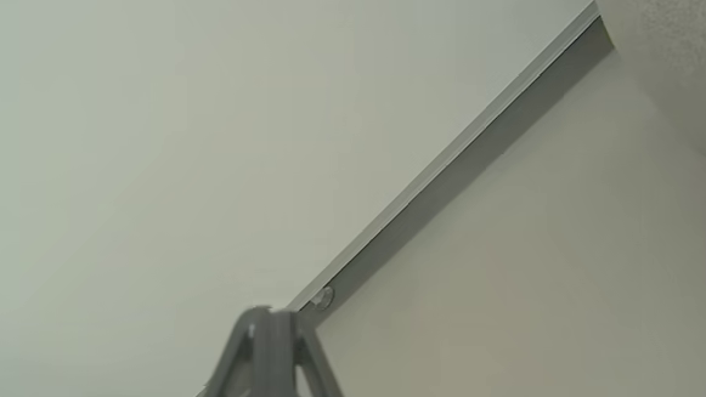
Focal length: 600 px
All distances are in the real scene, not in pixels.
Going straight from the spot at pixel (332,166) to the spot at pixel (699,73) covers 41.1 centimeters.
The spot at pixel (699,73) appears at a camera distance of 30.6 centimeters.
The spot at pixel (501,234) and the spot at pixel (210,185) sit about 31.7 centimeters from each other.
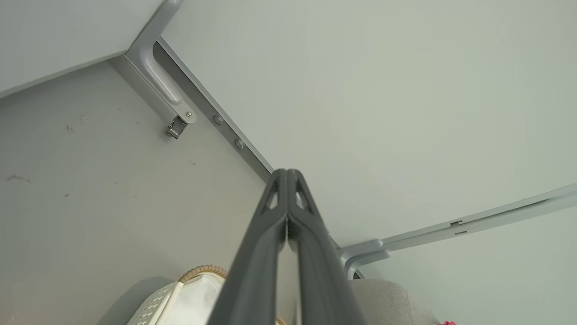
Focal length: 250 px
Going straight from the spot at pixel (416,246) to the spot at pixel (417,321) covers 33.0 centimeters.
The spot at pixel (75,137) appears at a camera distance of 40.8 centimeters.
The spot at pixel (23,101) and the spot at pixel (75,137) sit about 8.8 centimeters from each other.
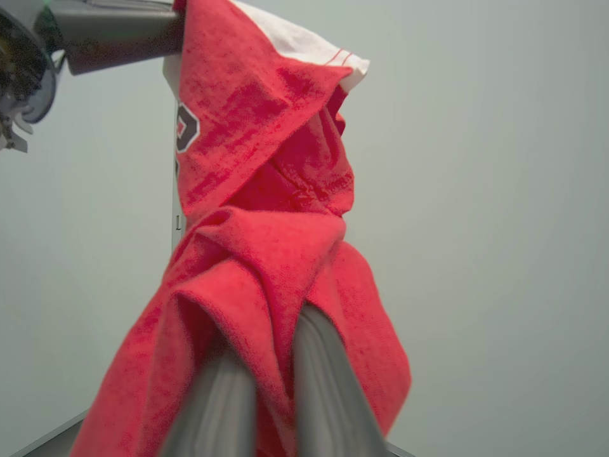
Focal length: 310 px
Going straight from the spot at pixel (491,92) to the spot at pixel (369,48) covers 19.2 centimeters.
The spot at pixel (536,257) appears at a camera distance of 46.9 centimeters.
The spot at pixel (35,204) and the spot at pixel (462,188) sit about 77.2 centimeters from each other.
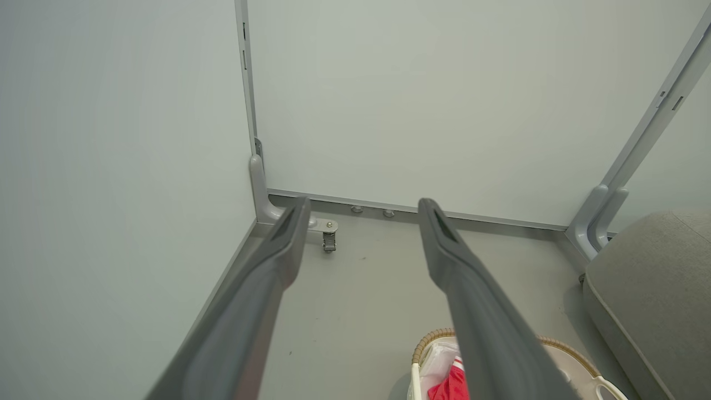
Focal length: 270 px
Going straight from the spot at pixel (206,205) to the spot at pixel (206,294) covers 14.9 centimeters.
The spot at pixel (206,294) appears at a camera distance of 43.4 centimeters.
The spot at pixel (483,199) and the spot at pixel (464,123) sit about 22.8 centimeters from each other.
